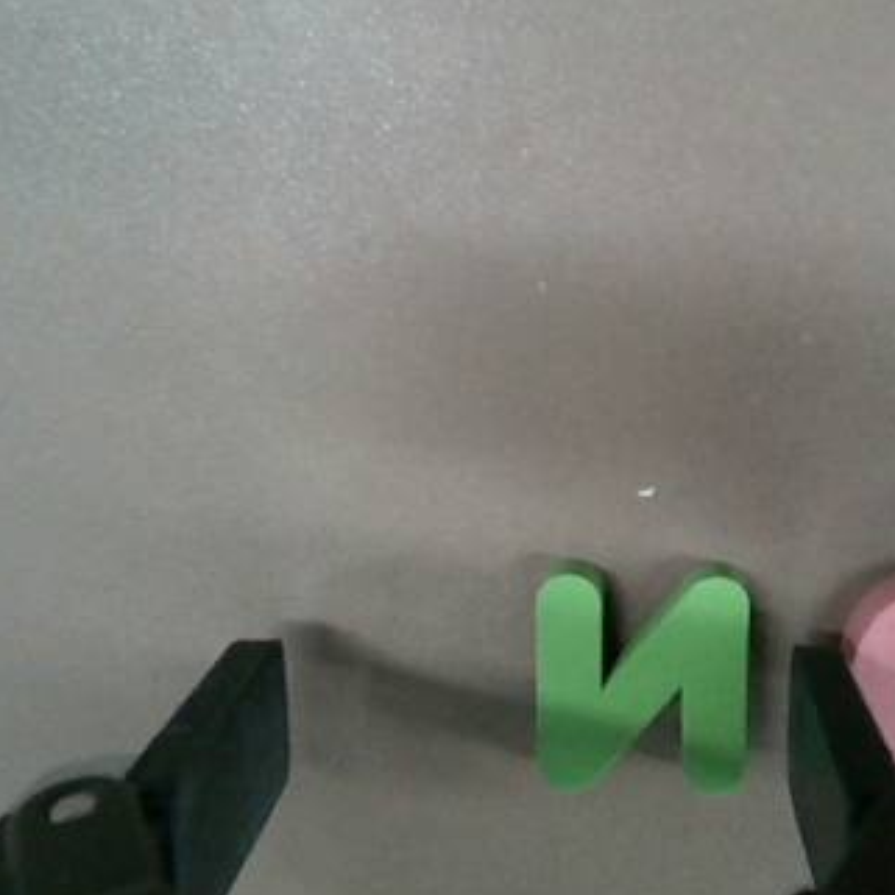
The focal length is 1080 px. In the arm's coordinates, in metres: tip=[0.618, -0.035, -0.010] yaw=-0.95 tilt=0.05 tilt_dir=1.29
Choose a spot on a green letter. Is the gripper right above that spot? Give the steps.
Green letter: pixel (690, 653)
Where the gripper would land: (534, 724)
Error right in the image ~ 0.023 m
Error up in the image ~ 0.015 m
Image right, in the arm's axes = (cos(yaw), sin(yaw)) = (cos(-0.95), sin(-0.95)) = (0.582, -0.813)
Image up, in the arm's axes = (-sin(yaw), cos(yaw)) = (0.813, 0.582)
Move = error right * image right + error up * image up = 0.023 * (0.582, -0.813) + 0.015 * (0.813, 0.582) = (0.026, -0.010) m
Goal = tip + move = (0.618, -0.035) + (0.026, -0.010) = (0.644, -0.045) m
Distance to move = sqrt(0.026**2 + (-0.010)**2) = 0.028 m
Lined up (within 0.02 m)? 0.028 >= 0.02, so no
